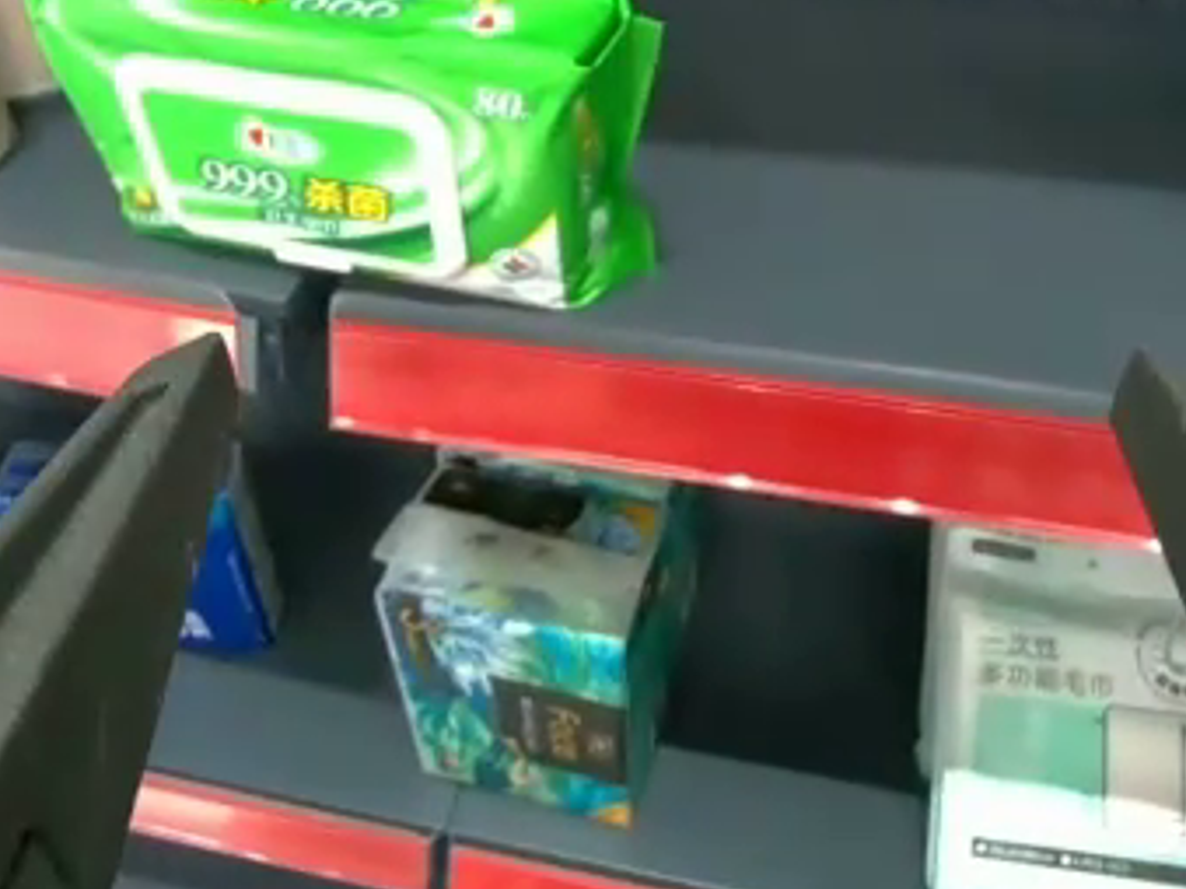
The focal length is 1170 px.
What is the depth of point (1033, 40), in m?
0.552
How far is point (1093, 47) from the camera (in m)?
0.545
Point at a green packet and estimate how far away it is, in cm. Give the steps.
Position in the image: (362, 99)
Opposite edges: (54, 63), (636, 142)
Size in the image = sqrt((636 - 54)**2 + (142 - 63)**2) = 587 px
True size ~ 19.0 cm
Depth = focal length * true size / size in the image = 1170 * 19.0 / 587 = 37.9 cm
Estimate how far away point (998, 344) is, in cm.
38.3
